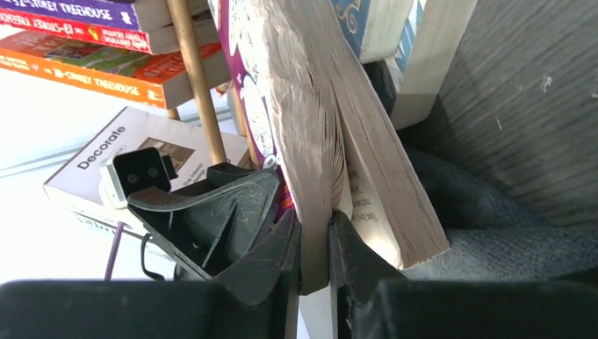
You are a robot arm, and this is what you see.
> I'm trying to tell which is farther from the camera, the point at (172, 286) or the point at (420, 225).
the point at (420, 225)
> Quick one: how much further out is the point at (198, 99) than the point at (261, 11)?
20.0cm
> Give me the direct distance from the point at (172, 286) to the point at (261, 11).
12.6cm
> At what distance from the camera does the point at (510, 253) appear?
12.1cm
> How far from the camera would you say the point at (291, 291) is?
9.0cm
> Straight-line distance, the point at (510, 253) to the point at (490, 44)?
7.2cm
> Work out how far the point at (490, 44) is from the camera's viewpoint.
12.8cm
